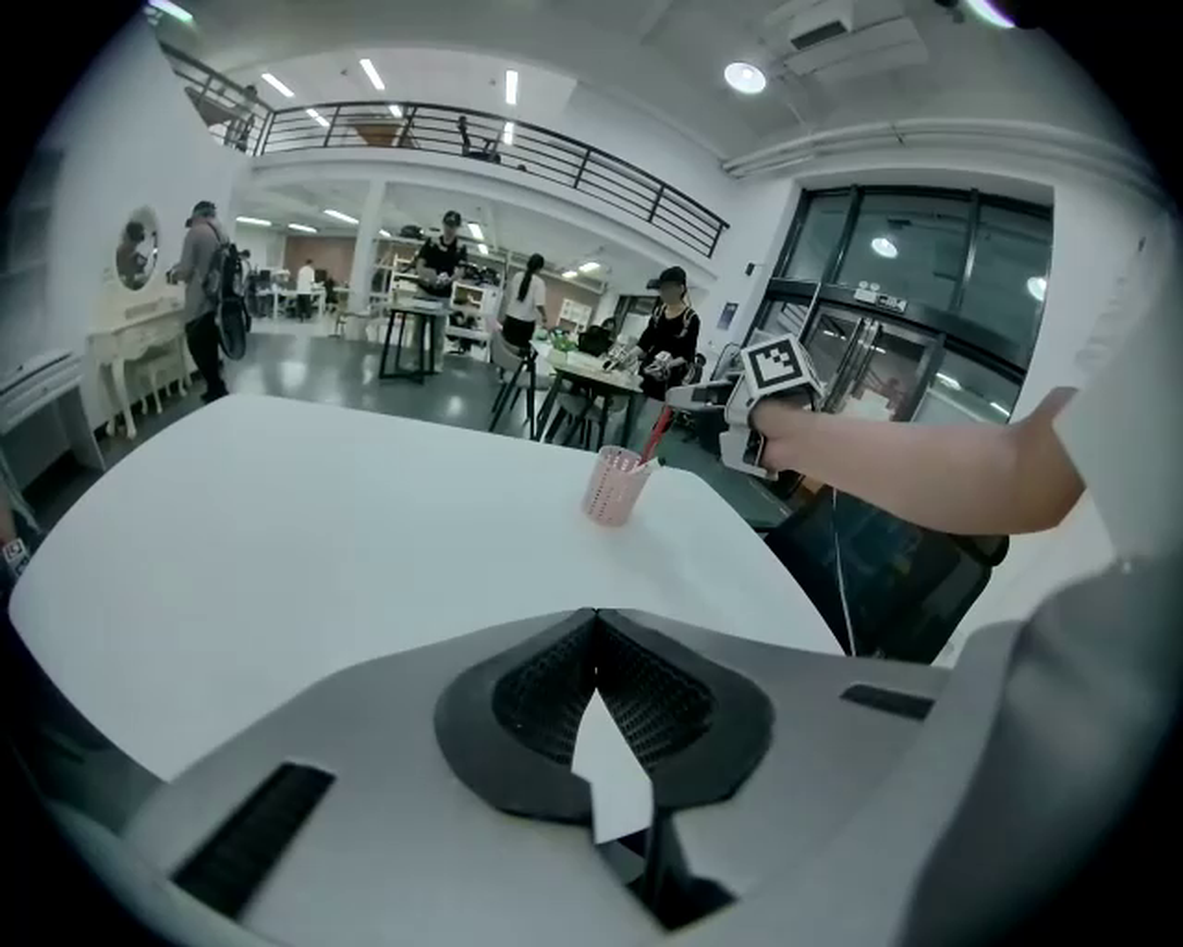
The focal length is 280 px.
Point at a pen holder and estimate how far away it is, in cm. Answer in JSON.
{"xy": [614, 489], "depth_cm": 40.4}
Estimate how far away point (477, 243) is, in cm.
492.8
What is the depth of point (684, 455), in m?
3.36
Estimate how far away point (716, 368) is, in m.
4.01
